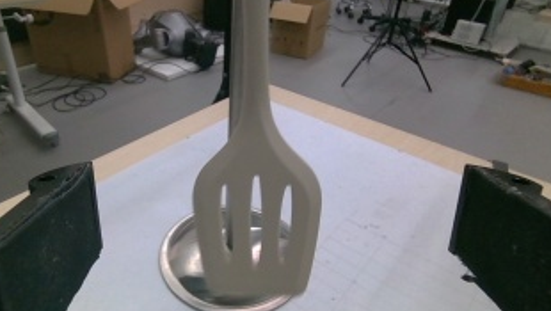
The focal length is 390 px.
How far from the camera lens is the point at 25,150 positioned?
1.52m

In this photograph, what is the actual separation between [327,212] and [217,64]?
87.59 inches

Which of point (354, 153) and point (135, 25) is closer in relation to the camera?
point (354, 153)

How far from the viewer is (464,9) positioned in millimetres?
3406

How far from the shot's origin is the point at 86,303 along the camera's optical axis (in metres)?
0.32

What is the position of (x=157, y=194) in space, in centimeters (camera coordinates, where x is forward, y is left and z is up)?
(45.3, 14.3, -4.7)

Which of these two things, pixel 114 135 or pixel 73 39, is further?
pixel 73 39

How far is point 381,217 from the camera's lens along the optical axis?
0.47m

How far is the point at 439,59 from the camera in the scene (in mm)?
3196

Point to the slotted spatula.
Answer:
[256, 214]

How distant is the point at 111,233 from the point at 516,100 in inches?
111.00

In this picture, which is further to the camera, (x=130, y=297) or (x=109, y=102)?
(x=109, y=102)

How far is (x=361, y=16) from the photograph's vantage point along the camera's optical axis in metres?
3.84

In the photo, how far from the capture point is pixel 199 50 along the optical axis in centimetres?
238.7

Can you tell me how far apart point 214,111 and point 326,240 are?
34.2cm

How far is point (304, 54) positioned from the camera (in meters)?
2.85

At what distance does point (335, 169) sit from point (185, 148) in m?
0.21

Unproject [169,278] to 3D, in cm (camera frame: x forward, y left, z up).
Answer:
(34.9, 9.9, -11.5)
